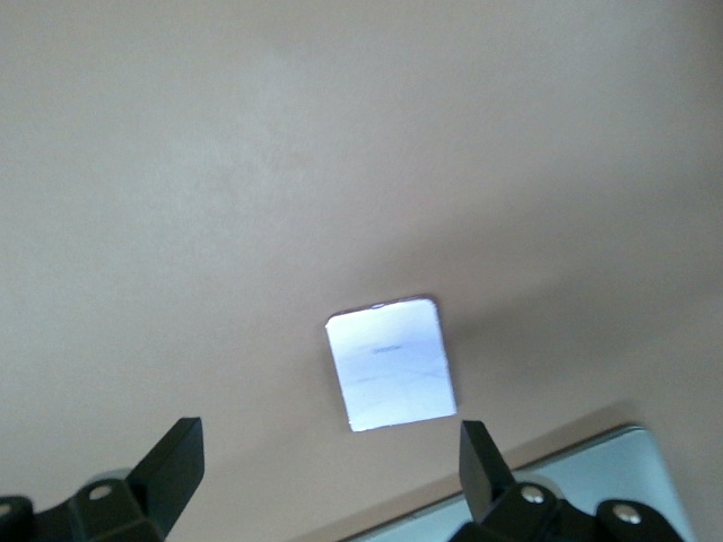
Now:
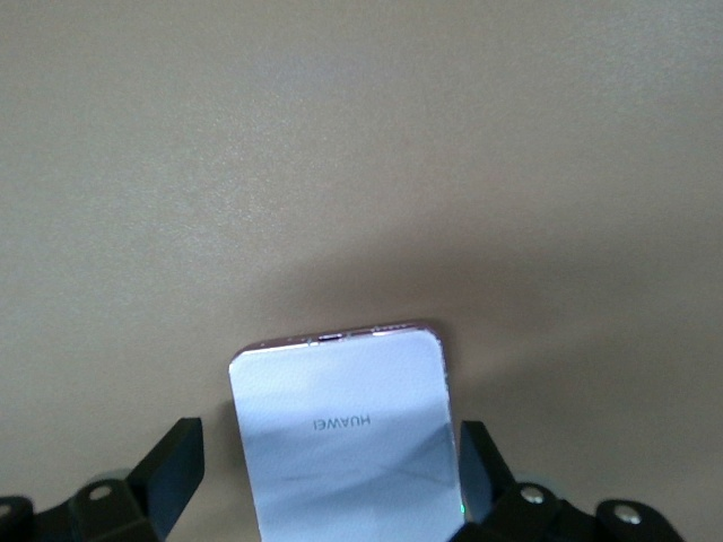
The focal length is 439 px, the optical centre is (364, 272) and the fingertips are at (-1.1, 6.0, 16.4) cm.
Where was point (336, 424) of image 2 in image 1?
[383, 350]
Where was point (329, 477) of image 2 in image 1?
[381, 378]
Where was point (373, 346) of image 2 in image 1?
[398, 309]
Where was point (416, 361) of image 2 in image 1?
[422, 315]
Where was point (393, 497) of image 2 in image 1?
[415, 386]
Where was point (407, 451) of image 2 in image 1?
[421, 361]
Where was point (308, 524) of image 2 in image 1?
[372, 403]
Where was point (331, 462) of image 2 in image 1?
[382, 370]
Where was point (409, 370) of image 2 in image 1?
[419, 320]
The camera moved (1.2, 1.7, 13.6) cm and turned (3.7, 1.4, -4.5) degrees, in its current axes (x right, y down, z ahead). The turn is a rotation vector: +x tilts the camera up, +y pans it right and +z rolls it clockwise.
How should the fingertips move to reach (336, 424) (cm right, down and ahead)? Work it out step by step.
Same point in image 1: (383, 350)
Lens distortion: too large to triangulate
Depth ≈ 15.0 cm
Right of the camera = (x − centre x) × depth ÷ focal length = (336 − 364) × 15.0 ÷ 439 = -1.0 cm
Down from the camera = (y − centre y) × depth ÷ focal length = (424 − 272) × 15.0 ÷ 439 = 5.2 cm
From the fingertips = (right, down, depth) − fingertips = (-1.0, 5.2, 15.0) − (-1.1, 6.0, 16.4) = (0.1, -0.8, -1.4) cm
Between the fingers? yes
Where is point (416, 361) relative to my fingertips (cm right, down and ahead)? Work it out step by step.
Same point in image 1: (422, 315)
Lens distortion: small, but the point shifts too little to triangulate reliably
Depth ≈ 14.9 cm
Right of the camera = (x − centre x) × depth ÷ focal length = (416 − 364) × 14.9 ÷ 439 = 1.8 cm
Down from the camera = (y − centre y) × depth ÷ focal length = (361 − 272) × 14.9 ÷ 439 = 3.0 cm
From the fingertips = (right, down, depth) − fingertips = (1.8, 3.0, 14.9) − (-1.1, 6.0, 16.4) = (2.9, -3.0, -1.5) cm
Between the fingers? no
